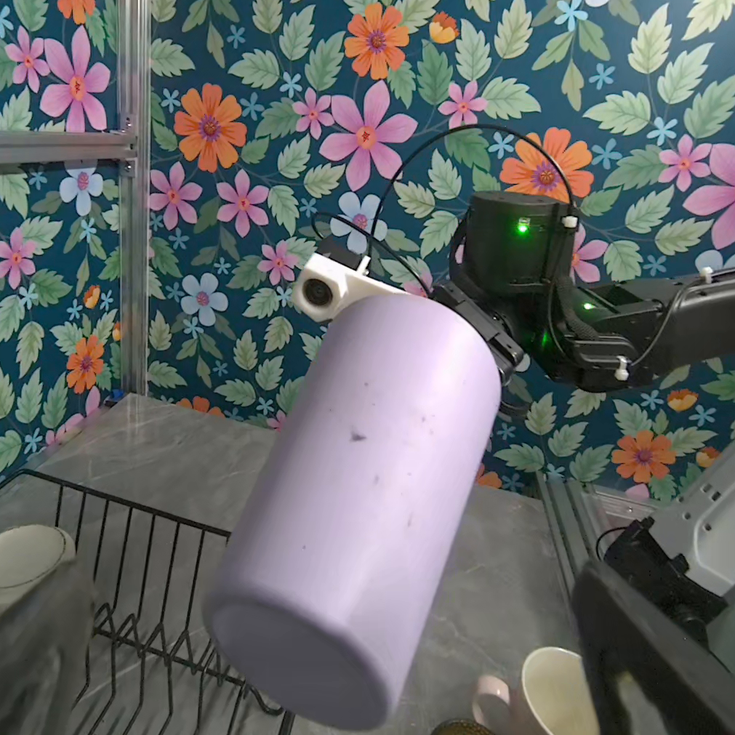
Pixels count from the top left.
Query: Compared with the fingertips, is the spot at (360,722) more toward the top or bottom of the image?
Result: bottom
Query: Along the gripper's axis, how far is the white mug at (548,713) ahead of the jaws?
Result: about 0.153 m
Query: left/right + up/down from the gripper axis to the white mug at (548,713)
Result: right 0.172 m, then down 0.368 m
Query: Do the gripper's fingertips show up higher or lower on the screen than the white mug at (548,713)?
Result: higher
